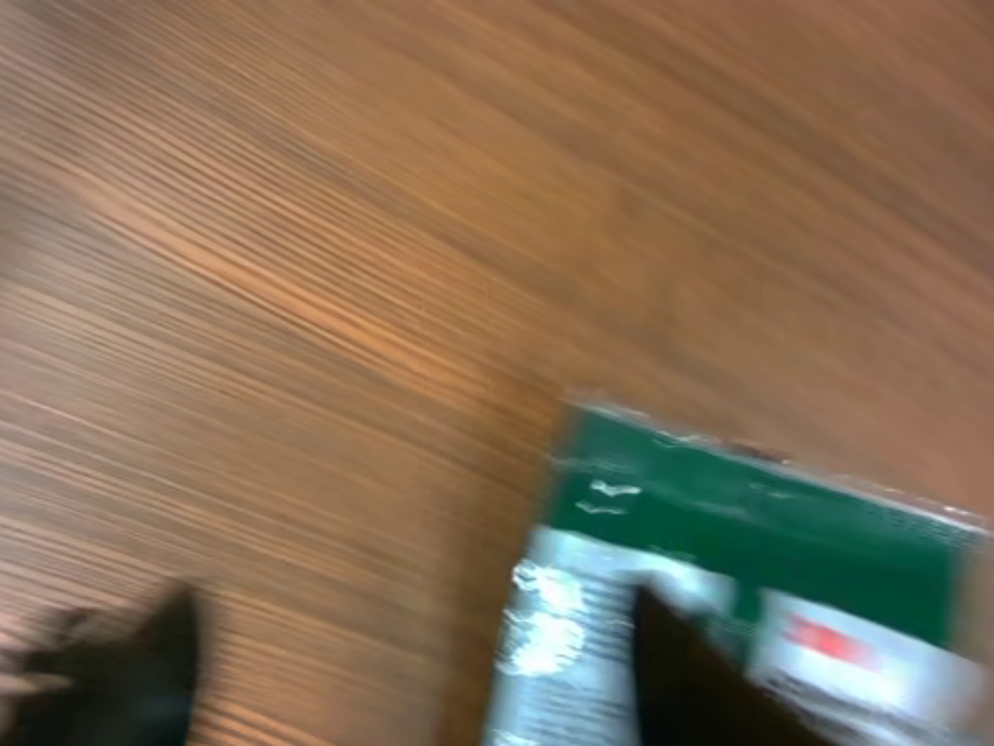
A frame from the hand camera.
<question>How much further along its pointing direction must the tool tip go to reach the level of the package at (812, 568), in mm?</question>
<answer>85 millimeters.</answer>
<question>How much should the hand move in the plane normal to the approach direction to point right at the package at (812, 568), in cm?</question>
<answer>Right by 12.0 centimeters, then down by 7.0 centimeters.</answer>
